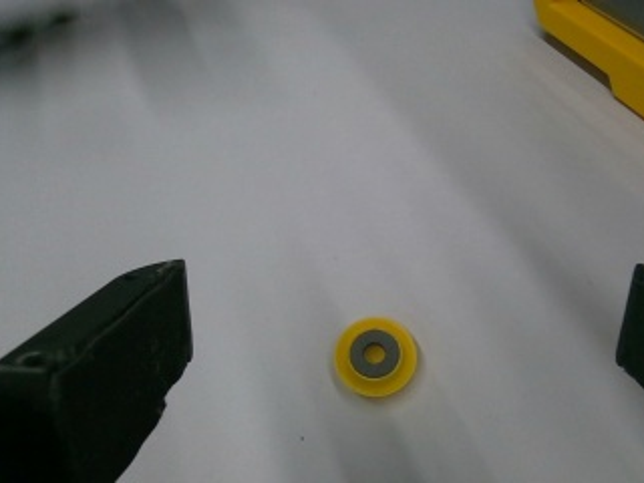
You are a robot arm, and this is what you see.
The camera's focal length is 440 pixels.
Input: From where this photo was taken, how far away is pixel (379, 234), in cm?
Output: 19.4
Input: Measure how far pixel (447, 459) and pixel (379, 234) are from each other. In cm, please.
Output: 9.4
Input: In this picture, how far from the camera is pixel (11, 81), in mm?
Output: 306
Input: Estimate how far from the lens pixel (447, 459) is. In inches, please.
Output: 5.5
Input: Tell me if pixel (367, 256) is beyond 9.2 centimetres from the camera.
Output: yes
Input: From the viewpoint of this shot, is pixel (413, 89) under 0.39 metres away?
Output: yes
